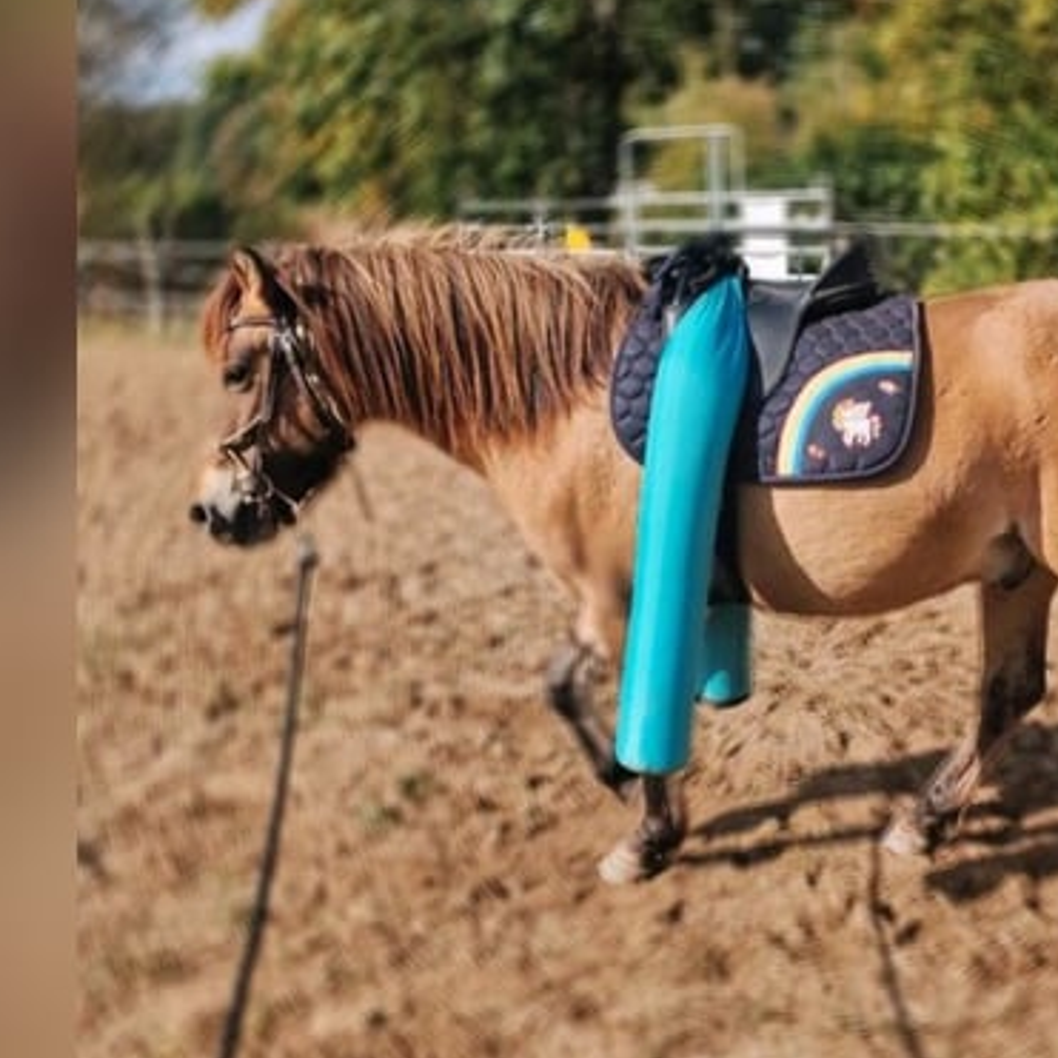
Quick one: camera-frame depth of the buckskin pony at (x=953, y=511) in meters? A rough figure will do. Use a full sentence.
From where the picture was taken, the buckskin pony at (x=953, y=511) is about 3.0 m away.
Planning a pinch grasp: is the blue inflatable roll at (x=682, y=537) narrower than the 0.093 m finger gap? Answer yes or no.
no
